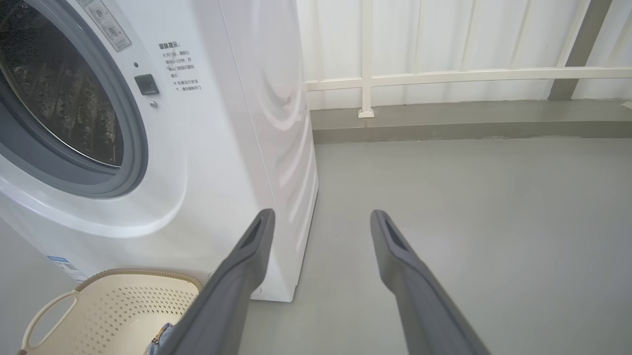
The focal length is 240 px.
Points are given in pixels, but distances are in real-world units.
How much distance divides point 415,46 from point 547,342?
110.9cm

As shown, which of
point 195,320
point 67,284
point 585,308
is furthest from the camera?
point 67,284

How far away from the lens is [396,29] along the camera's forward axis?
1033 mm

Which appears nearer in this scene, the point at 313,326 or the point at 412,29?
the point at 313,326

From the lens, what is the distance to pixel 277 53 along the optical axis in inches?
16.17

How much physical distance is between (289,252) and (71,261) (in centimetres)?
51.5

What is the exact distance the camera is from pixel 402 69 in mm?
1118

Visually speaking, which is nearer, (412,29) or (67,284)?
(67,284)

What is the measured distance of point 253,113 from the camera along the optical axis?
1.070 ft

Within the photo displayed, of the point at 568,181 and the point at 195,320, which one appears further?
the point at 568,181

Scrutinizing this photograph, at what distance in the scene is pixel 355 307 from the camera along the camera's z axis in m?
0.52

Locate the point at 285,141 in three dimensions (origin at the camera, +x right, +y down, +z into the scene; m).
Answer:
(-0.060, -0.108, 0.470)

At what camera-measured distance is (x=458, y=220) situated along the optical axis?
26.73 inches

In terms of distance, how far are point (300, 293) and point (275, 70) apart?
0.46m

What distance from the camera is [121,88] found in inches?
11.14

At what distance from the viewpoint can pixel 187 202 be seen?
14.19 inches

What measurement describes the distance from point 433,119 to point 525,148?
364 millimetres

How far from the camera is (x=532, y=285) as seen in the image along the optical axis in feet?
1.67

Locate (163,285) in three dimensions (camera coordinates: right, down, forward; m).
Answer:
(-0.312, 0.180, 0.491)

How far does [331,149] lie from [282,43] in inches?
27.01

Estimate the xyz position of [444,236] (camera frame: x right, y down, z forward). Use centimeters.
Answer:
(33.9, 10.5, 64.0)

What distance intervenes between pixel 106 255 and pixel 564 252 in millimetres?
1032

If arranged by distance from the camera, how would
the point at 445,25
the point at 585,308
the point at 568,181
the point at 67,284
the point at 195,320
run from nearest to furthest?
the point at 195,320 → the point at 585,308 → the point at 67,284 → the point at 568,181 → the point at 445,25
